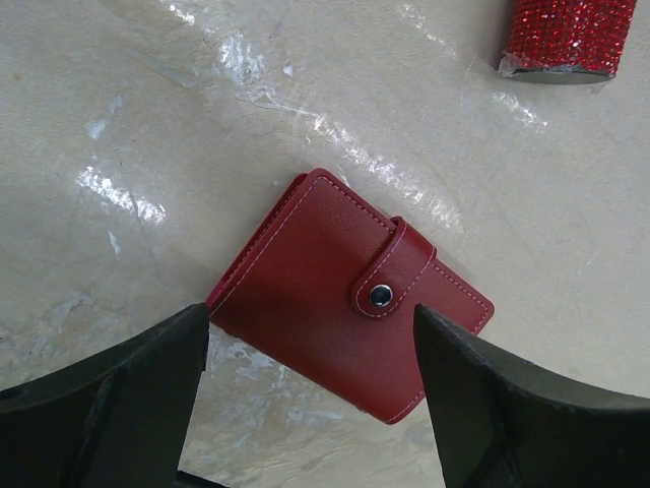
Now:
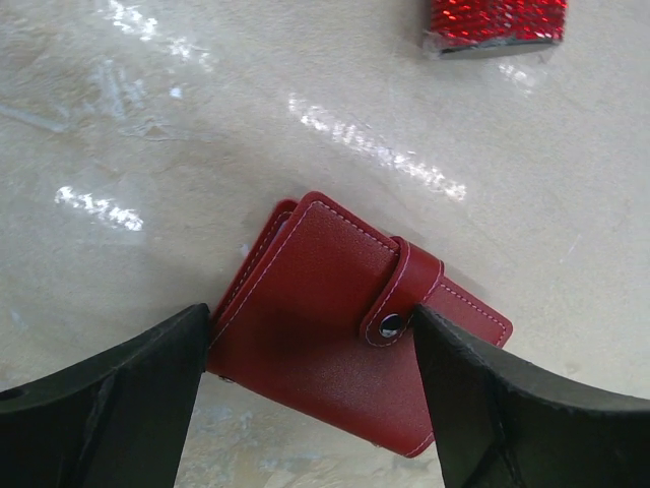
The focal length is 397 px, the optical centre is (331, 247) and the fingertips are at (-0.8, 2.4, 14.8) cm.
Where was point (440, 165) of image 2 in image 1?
[491, 169]
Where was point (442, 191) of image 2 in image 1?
[488, 192]
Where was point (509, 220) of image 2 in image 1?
[540, 227]
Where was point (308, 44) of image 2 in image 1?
[402, 48]
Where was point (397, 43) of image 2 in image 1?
[474, 60]
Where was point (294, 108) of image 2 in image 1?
[380, 100]
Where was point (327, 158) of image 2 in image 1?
[399, 147]
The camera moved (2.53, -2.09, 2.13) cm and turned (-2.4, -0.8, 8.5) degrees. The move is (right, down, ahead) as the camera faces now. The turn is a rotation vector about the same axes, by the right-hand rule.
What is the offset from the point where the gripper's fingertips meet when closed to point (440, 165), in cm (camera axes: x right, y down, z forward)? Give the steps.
Match in image 1: (491, 169)
Lens distortion: small
With the camera's turn undone = (491, 169) rotated by (2.4, 0.8, -8.5) degrees = (484, 127)
Parallax in x = 484 − 440 = 44 px
Pixels from centre = 484 − 331 = 153 px
Depth = (focal length × move right − pixels from centre × move ahead) ÷ parallax = (397 × 2.53 − 153 × 2.13) ÷ 44 = (1004.41 − 325.89) ÷ 44 = 678.52 ÷ 44 = 15.4 cm
Right of the camera = (x − centre x) × depth ÷ focal length = (440 − 331) × 15.4 ÷ 397 = 4.2 cm
Down from the camera = (y − centre y) × depth ÷ focal length = (165 − 247) × 15.4 ÷ 397 = -3.2 cm
From the fingertips = (right, down, depth) − fingertips = (4.2, -3.2, 15.4) − (-0.8, 2.4, 14.8) = (5.0, -5.6, 0.6) cm
Between the fingers? no
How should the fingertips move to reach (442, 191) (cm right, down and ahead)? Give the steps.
Match in image 1: (488, 192)
Lens distortion: small
With the camera's turn undone = (488, 192) rotated by (2.4, 0.8, -8.5) degrees = (484, 151)
Parallax in x = 484 − 442 = 42 px
Pixels from centre = 484 − 331 = 153 px
Depth = (focal length × move right − pixels from centre × move ahead) ÷ parallax = (397 × 2.53 − 153 × 2.13) ÷ 42 = (1004.41 − 325.89) ÷ 42 = 678.52 ÷ 42 = 16.2 cm
Right of the camera = (x − centre x) × depth ÷ focal length = (442 − 331) × 16.2 ÷ 397 = 4.5 cm
Down from the camera = (y − centre y) × depth ÷ focal length = (191 − 247) × 16.2 ÷ 397 = -2.3 cm
From the fingertips = (right, down, depth) − fingertips = (4.5, -2.3, 16.2) − (-0.8, 2.4, 14.8) = (5.3, -4.7, 1.4) cm
Between the fingers? no
